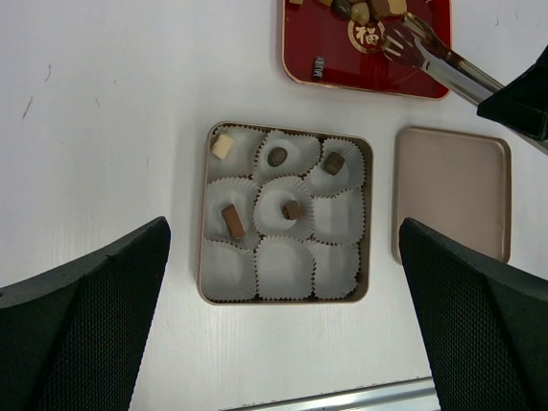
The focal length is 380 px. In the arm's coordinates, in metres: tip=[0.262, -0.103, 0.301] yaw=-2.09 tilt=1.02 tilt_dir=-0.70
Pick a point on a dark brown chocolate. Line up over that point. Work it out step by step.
Dark brown chocolate: pixel (293, 211)
Going straight down, the gripper lands at: (216, 227)
Gap right in the image: about 0.084 m
Gap up in the image: about 0.017 m
Image right, in the arm's axes = (cos(yaw), sin(yaw)) = (cos(-2.09), sin(-2.09)) = (-0.496, -0.868)
Image up, in the arm's axes = (-sin(yaw), cos(yaw)) = (0.868, -0.496)
Move = gap right * image right + gap up * image up = 0.084 * (-0.496, -0.868) + 0.017 * (0.868, -0.496) = (-0.027, -0.081) m
New position = tip + move = (0.262, -0.103) + (-0.027, -0.081) = (0.235, -0.184) m
Distance to move = sqrt((-0.027)^2 + (-0.081)^2) = 0.085 m
Lined up before the move (within 0.02 m)? 0.085 >= 0.02, so no
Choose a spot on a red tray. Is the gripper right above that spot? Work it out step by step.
Red tray: pixel (356, 64)
Going straight down, the gripper lands at: (216, 227)
Gap right in the image: about 0.174 m
Gap up in the image: about 0.206 m
Image right, in the arm's axes = (cos(yaw), sin(yaw)) = (cos(-2.09), sin(-2.09)) = (-0.496, -0.868)
Image up, in the arm's axes = (-sin(yaw), cos(yaw)) = (0.868, -0.496)
Move = gap right * image right + gap up * image up = 0.174 * (-0.496, -0.868) + 0.206 * (0.868, -0.496) = (0.093, -0.253) m
New position = tip + move = (0.262, -0.103) + (0.093, -0.253) = (0.355, -0.356) m
Distance to move = sqrt(0.093^2 + (-0.253)^2) = 0.270 m
Lined up (within 0.02 m)? 0.270 >= 0.02, so no
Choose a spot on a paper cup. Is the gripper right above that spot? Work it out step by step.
Paper cup: pixel (284, 261)
Going straight down, the gripper lands at: (216, 227)
Gap right in the image: about 0.074 m
Gap up in the image: about -0.037 m
Image right, in the arm's axes = (cos(yaw), sin(yaw)) = (cos(-2.09), sin(-2.09)) = (-0.496, -0.868)
Image up, in the arm's axes = (-sin(yaw), cos(yaw)) = (0.868, -0.496)
Move = gap right * image right + gap up * image up = 0.074 * (-0.496, -0.868) + (-0.037) * (0.868, -0.496) = (-0.069, -0.046) m
New position = tip + move = (0.262, -0.103) + (-0.069, -0.046) = (0.193, -0.149) m
Distance to move = sqrt((-0.069)^2 + (-0.046)^2) = 0.083 m
Lined up (within 0.02 m)? 0.083 >= 0.02, so no
